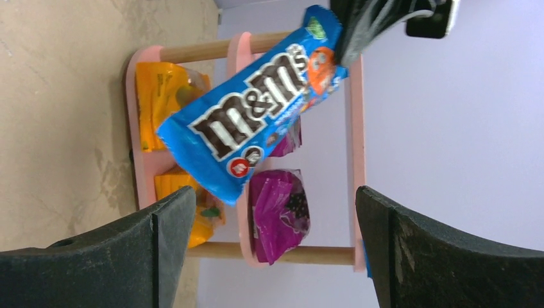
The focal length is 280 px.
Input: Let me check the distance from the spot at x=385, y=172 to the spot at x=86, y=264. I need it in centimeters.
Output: Around 69.0 centimeters, point to point.
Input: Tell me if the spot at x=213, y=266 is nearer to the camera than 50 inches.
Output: Yes.
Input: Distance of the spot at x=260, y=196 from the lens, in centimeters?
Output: Maybe 40.0 centimeters.
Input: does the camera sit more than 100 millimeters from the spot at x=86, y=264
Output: No.
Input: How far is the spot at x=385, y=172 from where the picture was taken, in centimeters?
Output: I'd estimate 67.9 centimeters.
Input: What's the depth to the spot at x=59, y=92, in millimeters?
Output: Its depth is about 332 millimeters.
